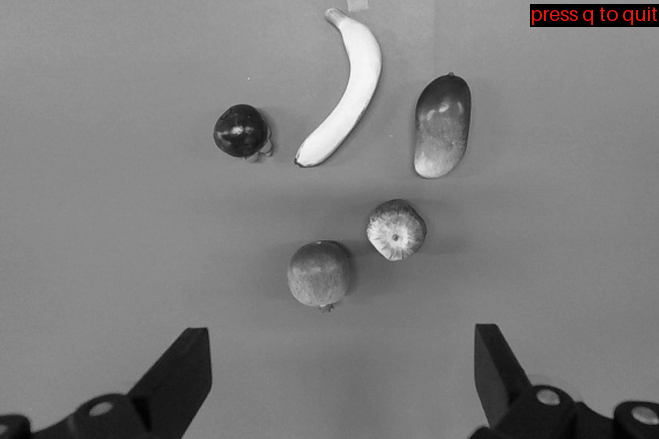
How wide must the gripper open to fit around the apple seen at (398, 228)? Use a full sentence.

To grasp the apple seen at (398, 228), the gripper must open about 6.8 centimetres.

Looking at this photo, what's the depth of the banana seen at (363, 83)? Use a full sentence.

The depth of the banana seen at (363, 83) is 50.8 centimetres.

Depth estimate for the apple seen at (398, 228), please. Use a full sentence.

From the lens, the apple seen at (398, 228) is about 51.4 centimetres away.

